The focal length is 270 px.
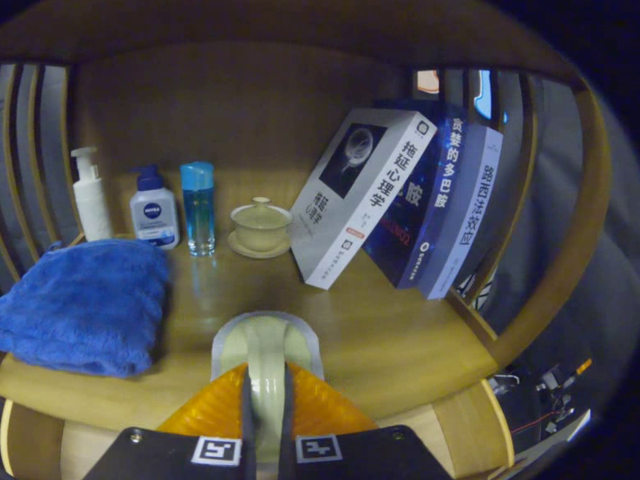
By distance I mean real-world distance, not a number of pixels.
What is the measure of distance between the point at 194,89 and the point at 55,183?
0.25m

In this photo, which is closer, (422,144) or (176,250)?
(422,144)

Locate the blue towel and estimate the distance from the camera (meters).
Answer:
(82, 304), 0.144 meters

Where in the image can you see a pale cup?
(267, 353)

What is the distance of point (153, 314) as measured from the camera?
0.18 m

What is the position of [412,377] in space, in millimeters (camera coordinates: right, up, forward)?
(93, -140, 208)

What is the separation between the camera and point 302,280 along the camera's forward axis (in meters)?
0.33

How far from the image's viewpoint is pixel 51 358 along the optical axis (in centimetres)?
10.3

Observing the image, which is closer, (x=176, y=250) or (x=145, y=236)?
(x=145, y=236)

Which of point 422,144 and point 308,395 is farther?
point 422,144

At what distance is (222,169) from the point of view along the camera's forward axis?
0.37 metres

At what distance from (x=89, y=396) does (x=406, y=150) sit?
0.39 meters

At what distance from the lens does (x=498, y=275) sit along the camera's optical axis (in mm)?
956

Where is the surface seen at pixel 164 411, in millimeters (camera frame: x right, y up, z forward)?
(-108, -145, 133)

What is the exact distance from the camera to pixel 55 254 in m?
0.19

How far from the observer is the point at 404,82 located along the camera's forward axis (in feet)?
1.20

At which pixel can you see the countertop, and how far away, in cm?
[394, 345], 24.5 cm

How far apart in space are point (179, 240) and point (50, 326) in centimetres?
24.7

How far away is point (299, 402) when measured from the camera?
3.39 inches

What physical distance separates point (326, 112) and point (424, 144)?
0.608 ft
